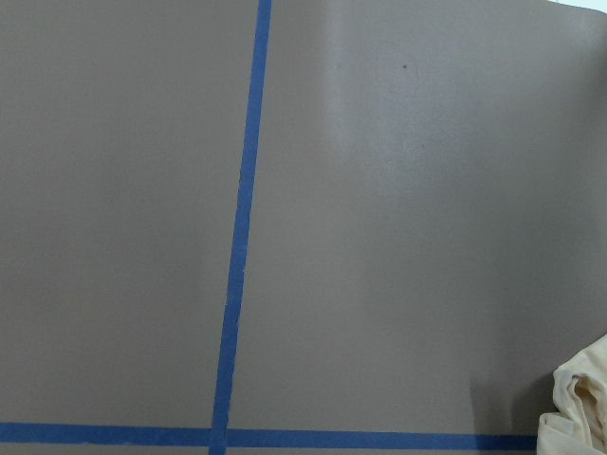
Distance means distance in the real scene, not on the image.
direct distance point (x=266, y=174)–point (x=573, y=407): 269 mm.
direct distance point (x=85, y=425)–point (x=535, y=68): 448 mm.
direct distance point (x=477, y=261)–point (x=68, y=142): 296 mm.
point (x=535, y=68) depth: 403 mm.
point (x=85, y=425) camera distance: 238 mm.
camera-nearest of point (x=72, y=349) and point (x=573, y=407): Point (x=72, y=349).
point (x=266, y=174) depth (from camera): 307 mm.
